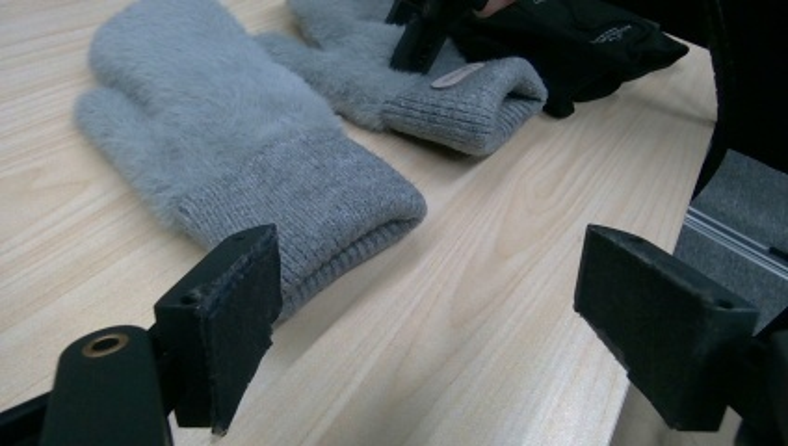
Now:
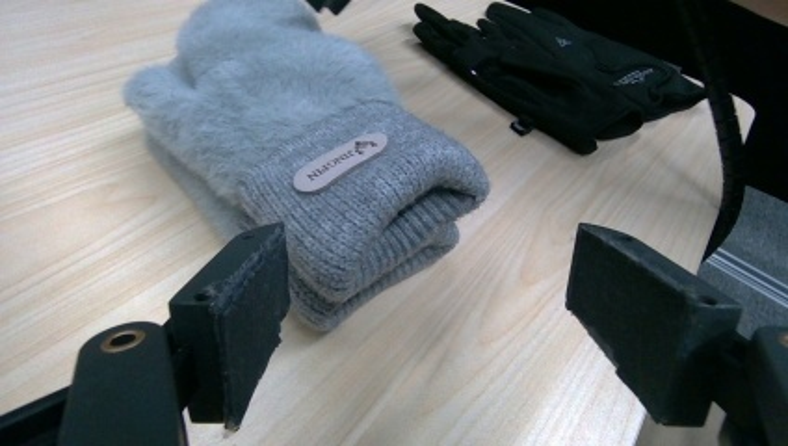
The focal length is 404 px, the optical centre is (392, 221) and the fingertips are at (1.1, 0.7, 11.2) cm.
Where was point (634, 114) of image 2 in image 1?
[612, 73]
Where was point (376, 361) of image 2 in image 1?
[340, 350]
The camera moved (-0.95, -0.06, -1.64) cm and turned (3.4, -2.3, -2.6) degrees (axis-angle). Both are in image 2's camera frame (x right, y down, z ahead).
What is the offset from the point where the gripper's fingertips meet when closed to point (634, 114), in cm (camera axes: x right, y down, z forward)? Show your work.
Match in image 1: (612, 73)
Lens distortion: small
Corrected for the turn = (612, 73) rotated by (-3.4, 2.3, 2.6) degrees = (635, 107)
Shift in y = 107 - 114 = -7 px, too small to triangulate
Depth ≈ 29.4 cm
Right of the camera ≈ 17.8 cm
Down from the camera ≈ -7.9 cm
Offset = (right, down, depth) - fingertips = (17.8, -7.9, 29.4) - (1.1, 0.7, 11.2) = (16.7, -8.6, 18.2) cm
Between the fingers? no
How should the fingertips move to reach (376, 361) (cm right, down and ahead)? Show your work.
Match in image 1: (340, 350)
Lens distortion: small
Corrected for the turn = (340, 350) rotated by (-3.4, 2.3, 2.6) degrees = (349, 374)
Shift in x = 349 - 376 = -27 px
Pixels from centre = 349 - 392 = -43 px
Depth = (focal length × move right - pixels from centre × move ahead) / shift = (404 × (-0.95) - (-43) × (-1.64)) / (-27) = (-383.8 - 70.52) / (-27) = -454.32 / (-27) = 16.8 cm
Right of the camera = (x - centre x) × depth / focal length = (376 - 392) × 16.8 / 404 = -0.7 cm
Down from the camera = (y - centre y) × depth / focal length = (361 - 221) × 16.8 / 404 = 5.8 cm
Offset = (right, down, depth) - fingertips = (-0.7, 5.8, 16.8) - (1.1, 0.7, 11.2) = (-1.8, 5.1, 5.6) cm
Between the fingers? no
